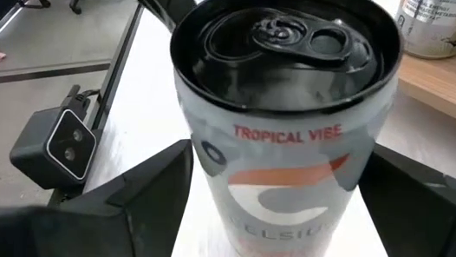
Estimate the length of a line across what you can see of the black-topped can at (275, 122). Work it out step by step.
True size ≈ 4.9 cm
Opposite edges: (188, 122), (382, 122)
Size in pixels = 382 - 188 = 194 px
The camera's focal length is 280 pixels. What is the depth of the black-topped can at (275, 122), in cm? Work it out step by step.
Depth = focal length * true size / size in pixels = 280 * 4.9 / 194 = 7.1 cm
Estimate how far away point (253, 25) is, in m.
0.082
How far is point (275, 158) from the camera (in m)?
0.065
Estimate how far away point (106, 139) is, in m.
0.245
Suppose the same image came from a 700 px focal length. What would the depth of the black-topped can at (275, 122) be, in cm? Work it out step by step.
Depth = focal length * true size / size in pixels = 700 * 4.9 / 194 = 17.7 cm
